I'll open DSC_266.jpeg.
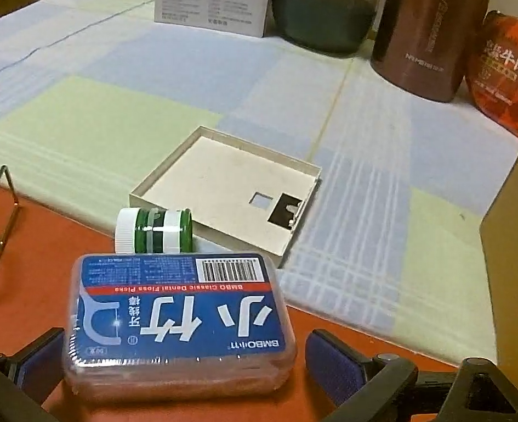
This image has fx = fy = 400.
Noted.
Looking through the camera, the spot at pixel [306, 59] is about 418 millimetres away.
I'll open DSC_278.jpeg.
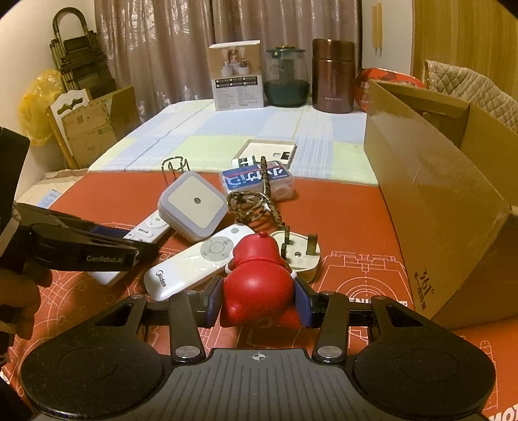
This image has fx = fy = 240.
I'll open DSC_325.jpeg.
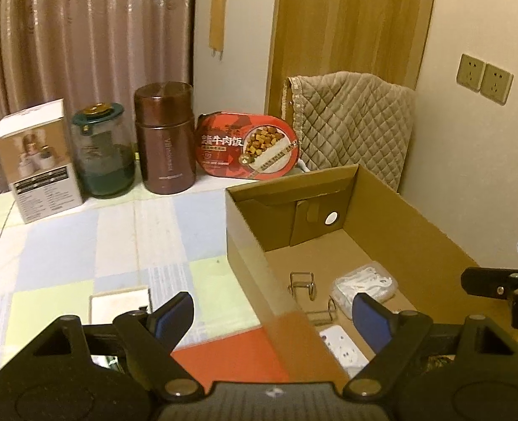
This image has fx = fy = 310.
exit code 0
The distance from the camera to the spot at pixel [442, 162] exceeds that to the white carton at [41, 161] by 377 millimetres.
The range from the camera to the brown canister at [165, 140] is 522 millimetres.
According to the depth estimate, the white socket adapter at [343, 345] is 338 millimetres from the camera.
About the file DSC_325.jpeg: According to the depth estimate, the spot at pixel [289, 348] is 292 millimetres from the camera.
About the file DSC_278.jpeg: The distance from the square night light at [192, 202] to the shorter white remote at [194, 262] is 65 millimetres.
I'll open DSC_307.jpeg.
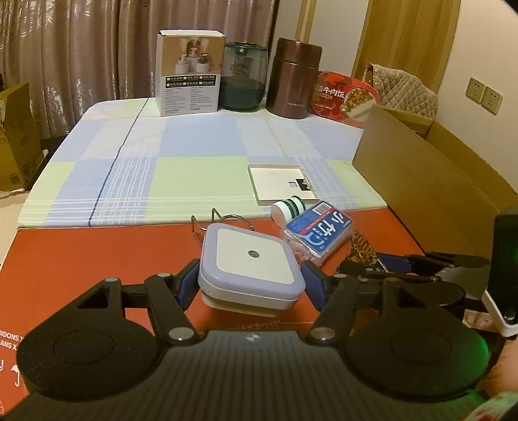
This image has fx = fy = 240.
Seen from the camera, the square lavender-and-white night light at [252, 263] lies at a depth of 136 millimetres.
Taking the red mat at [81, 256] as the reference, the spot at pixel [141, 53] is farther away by 797 millimetres.
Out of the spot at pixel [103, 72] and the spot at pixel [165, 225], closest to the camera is the spot at pixel [165, 225].
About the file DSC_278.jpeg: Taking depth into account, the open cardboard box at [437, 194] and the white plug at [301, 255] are 121 millimetres apart.
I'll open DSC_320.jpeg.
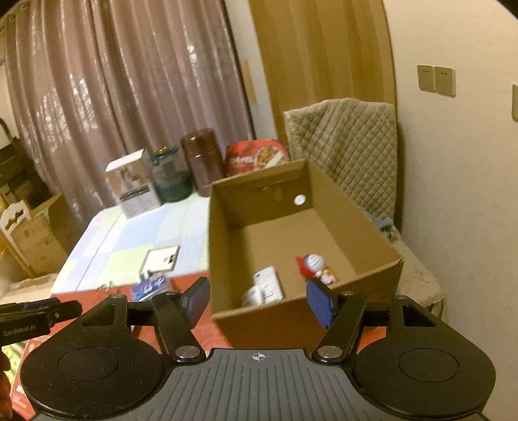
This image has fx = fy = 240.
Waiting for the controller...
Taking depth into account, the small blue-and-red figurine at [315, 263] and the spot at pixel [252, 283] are 117 millimetres apart.
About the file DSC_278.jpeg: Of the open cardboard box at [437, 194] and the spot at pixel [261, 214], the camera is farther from the spot at pixel [261, 214].
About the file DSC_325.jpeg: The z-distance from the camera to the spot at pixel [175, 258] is 454 millimetres.
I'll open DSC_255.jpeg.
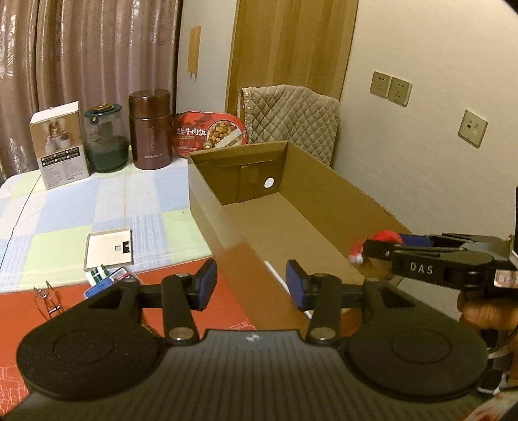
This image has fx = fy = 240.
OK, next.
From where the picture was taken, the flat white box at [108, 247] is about 359 millimetres away.
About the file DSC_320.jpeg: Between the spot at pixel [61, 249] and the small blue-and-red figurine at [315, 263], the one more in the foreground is the small blue-and-red figurine at [315, 263].
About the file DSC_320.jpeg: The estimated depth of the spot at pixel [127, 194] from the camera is 688 millimetres.
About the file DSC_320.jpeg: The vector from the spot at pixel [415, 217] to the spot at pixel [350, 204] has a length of 726 millimetres.
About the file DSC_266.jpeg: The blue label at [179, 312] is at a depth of 139 millimetres.
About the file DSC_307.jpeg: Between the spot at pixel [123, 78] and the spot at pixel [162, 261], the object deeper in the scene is the spot at pixel [123, 78].
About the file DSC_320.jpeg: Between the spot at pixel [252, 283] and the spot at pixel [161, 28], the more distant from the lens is the spot at pixel [161, 28].
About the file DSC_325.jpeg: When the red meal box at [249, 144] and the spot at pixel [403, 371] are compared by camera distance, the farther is the red meal box at [249, 144].
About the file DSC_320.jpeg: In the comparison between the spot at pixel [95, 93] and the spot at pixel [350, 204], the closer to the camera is the spot at pixel [350, 204].
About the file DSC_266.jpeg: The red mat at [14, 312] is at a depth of 153 millimetres.
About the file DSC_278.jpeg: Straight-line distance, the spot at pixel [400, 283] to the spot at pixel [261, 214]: 157 millimetres.
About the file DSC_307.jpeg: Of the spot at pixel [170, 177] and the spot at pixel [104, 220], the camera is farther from the spot at pixel [170, 177].
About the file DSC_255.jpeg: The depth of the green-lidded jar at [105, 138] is 494 millimetres.
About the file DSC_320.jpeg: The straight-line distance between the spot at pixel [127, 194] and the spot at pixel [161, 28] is 1206 millimetres.
